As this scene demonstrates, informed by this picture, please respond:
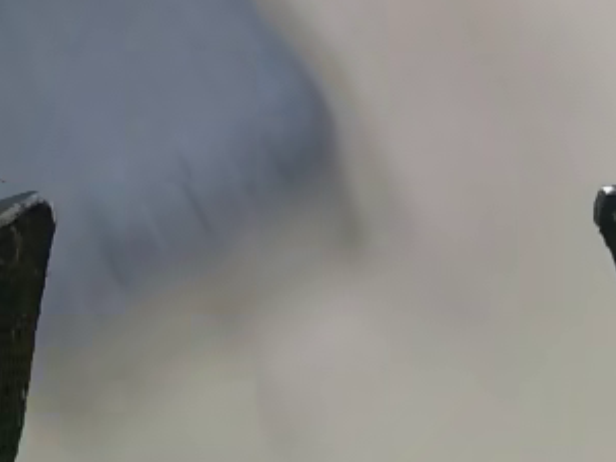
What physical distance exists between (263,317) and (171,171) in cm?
5.4

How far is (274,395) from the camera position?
235mm

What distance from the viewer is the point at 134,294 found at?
24.0cm

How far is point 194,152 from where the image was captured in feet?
0.829

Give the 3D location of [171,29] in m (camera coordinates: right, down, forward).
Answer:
(-0.047, -0.069, 0.269)

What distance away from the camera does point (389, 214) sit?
10.11 inches

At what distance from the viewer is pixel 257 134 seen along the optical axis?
0.256m

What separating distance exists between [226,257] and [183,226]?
16mm

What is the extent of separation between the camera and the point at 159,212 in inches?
9.71

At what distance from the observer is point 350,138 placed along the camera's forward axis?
0.864 feet

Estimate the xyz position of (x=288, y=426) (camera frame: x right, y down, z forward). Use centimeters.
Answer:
(-0.6, 5.4, 23.1)

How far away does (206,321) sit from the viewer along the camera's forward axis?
241 mm

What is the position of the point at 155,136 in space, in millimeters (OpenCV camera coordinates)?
(-49, -30, 253)

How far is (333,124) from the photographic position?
264 millimetres
